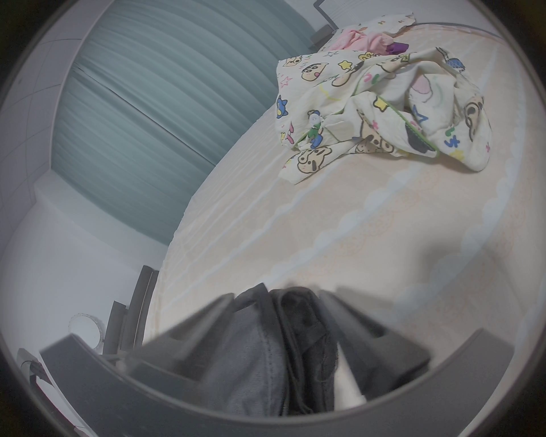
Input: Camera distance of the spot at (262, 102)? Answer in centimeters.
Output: 114.8 centimeters
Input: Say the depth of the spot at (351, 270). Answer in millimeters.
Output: 100 millimeters
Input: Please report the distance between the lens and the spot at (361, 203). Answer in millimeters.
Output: 120 millimeters
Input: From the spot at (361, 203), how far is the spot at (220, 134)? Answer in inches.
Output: 60.2 inches
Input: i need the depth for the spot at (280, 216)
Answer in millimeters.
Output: 194 millimeters
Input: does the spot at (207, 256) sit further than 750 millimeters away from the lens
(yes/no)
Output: no
